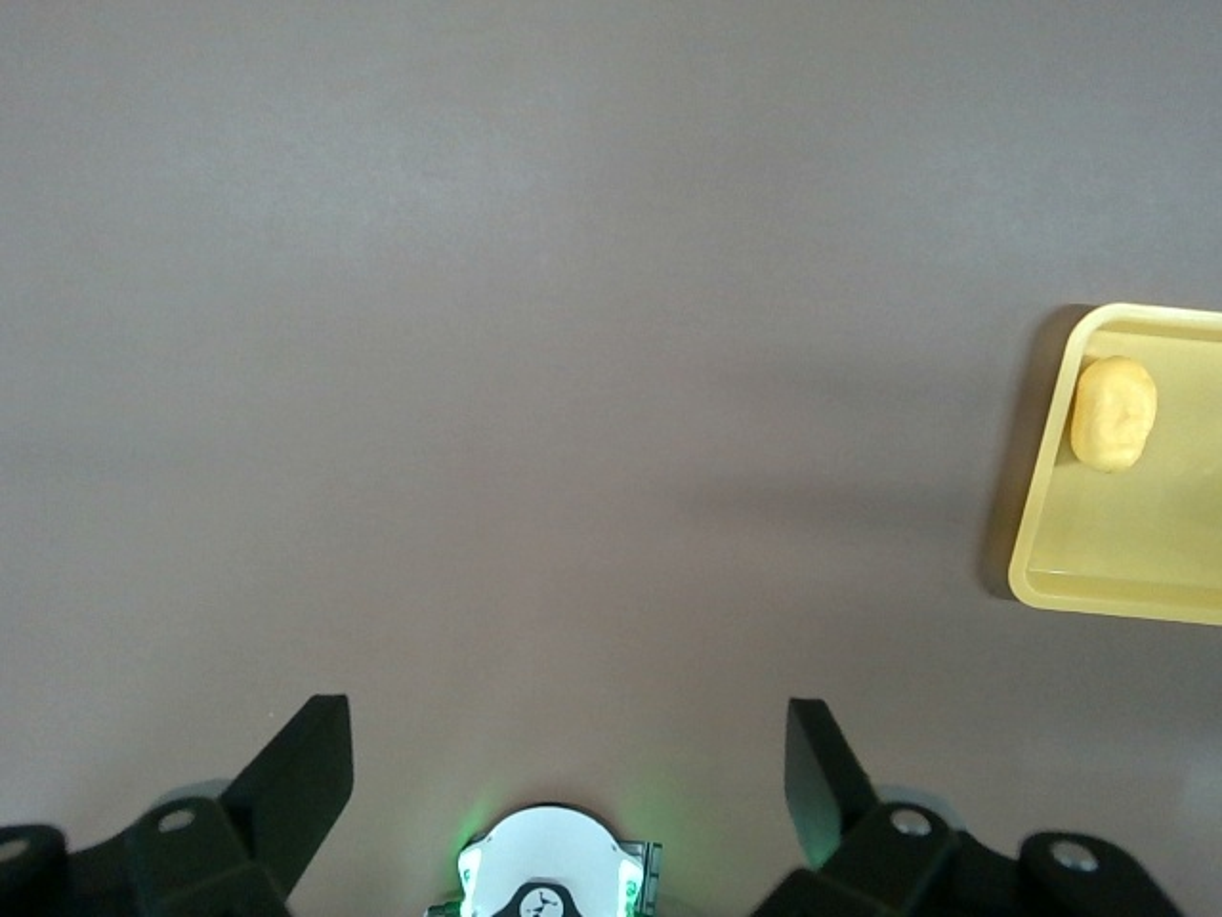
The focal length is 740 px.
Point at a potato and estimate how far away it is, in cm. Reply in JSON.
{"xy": [1116, 411], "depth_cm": 59.2}
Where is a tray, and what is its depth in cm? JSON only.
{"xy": [1043, 553], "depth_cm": 63.9}
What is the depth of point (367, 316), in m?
0.62
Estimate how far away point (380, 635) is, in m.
0.69
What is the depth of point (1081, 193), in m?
0.57
